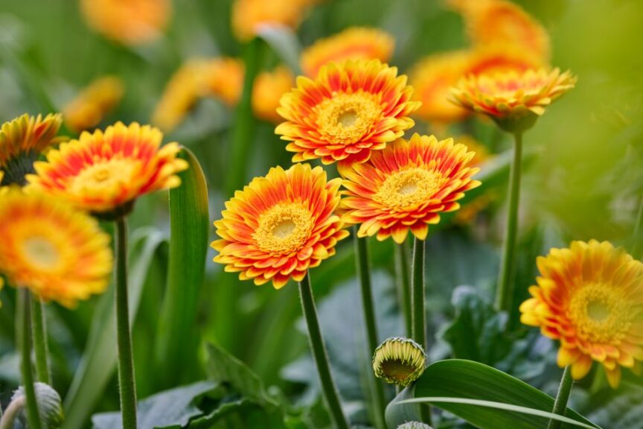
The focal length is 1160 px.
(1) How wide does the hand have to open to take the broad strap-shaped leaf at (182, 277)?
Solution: 0.9in
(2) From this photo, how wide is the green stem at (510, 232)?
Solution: 0.3in
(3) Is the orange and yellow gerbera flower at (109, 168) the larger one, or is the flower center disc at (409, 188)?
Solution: The orange and yellow gerbera flower
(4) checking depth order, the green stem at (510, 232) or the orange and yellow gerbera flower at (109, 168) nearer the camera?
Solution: The orange and yellow gerbera flower
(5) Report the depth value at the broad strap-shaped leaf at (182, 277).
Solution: 30.9in
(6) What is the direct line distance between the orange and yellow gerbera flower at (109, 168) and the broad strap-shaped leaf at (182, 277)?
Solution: 6.7in
